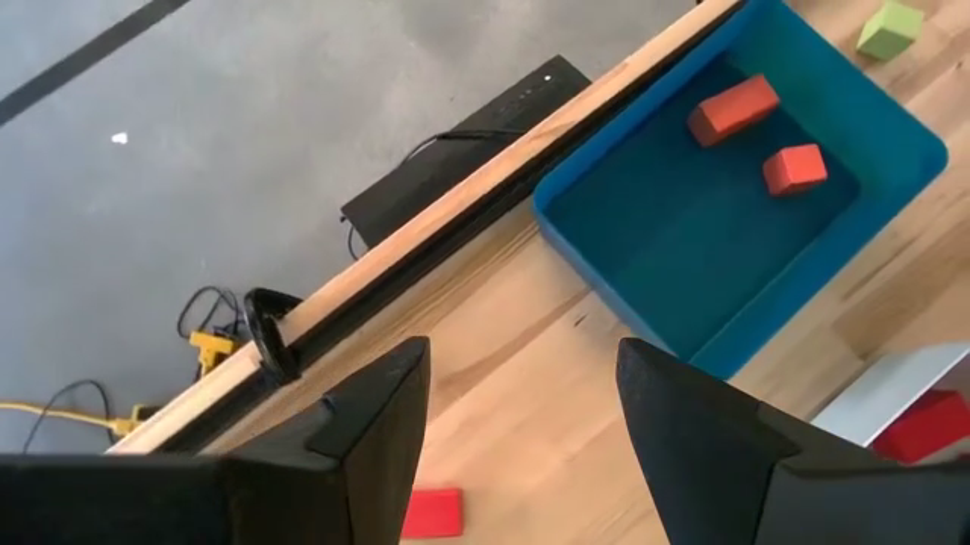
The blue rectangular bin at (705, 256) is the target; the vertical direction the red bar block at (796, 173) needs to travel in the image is down.
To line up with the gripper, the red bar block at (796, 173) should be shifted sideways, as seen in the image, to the left.
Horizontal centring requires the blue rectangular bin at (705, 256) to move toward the left.
